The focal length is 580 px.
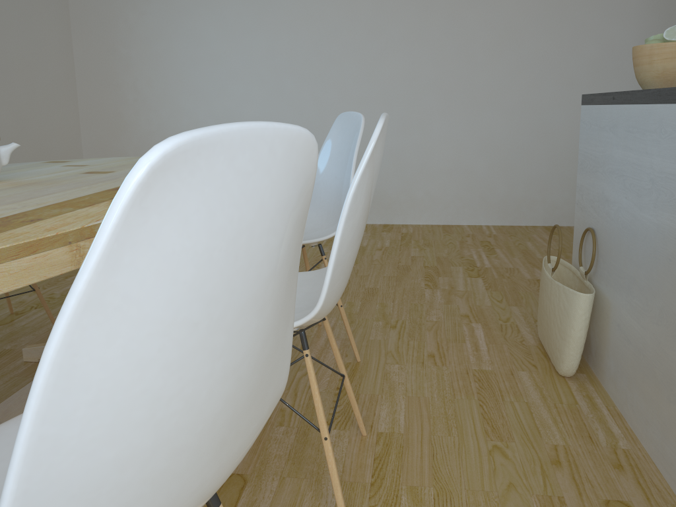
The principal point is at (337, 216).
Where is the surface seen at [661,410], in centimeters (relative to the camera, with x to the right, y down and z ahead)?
(81, 49, 147)

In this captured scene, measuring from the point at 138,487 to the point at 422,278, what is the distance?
271 centimetres

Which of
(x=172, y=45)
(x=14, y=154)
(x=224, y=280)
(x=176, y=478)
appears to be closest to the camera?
(x=224, y=280)

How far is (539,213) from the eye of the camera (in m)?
4.49

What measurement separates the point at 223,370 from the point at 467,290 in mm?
2503

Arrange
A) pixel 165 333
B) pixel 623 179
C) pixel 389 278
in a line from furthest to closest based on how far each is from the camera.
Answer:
pixel 389 278 > pixel 623 179 > pixel 165 333

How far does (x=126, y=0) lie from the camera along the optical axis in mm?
4611

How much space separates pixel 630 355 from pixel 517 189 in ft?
9.56

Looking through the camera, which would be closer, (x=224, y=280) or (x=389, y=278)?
(x=224, y=280)

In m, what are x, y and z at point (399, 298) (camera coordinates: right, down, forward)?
(0.30, 0.40, 2.84)

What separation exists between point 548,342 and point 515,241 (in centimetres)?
198

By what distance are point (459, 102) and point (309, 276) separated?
10.5ft

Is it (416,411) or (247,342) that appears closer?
(247,342)

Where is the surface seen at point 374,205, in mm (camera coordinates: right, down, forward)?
(291, -87, 4646)

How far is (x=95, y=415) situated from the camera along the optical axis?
0.46 metres

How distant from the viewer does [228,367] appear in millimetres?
574

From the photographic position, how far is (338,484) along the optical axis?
1261mm

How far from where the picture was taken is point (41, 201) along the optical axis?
124cm

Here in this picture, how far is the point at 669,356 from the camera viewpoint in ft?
4.67

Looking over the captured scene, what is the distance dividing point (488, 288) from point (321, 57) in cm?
237

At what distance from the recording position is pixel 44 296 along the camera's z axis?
2.96 metres

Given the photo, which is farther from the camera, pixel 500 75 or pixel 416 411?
pixel 500 75

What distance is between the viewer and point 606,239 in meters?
1.90
